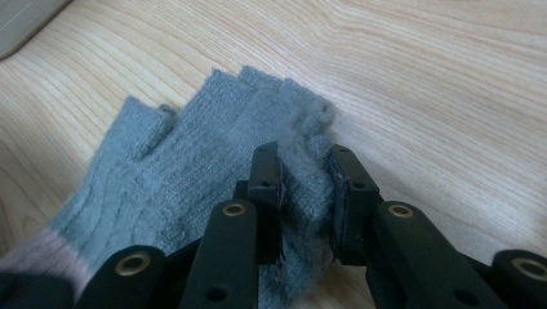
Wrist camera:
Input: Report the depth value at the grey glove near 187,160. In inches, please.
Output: 4.0 in
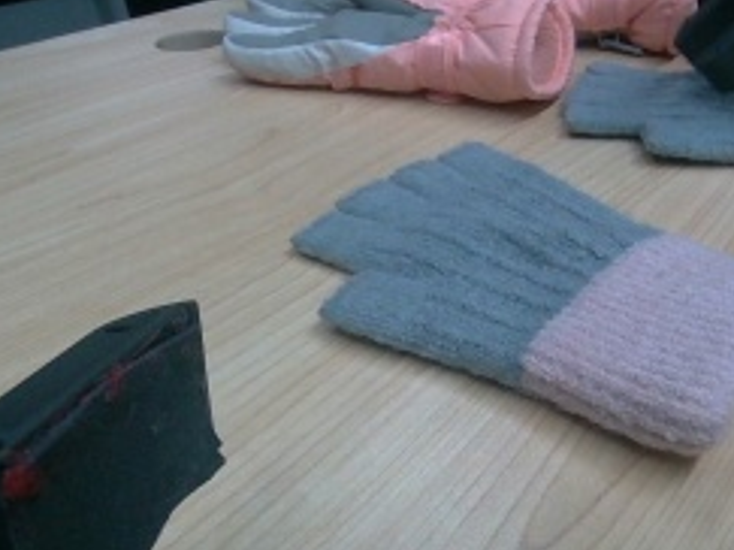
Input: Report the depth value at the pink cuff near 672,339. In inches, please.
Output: 6.2 in
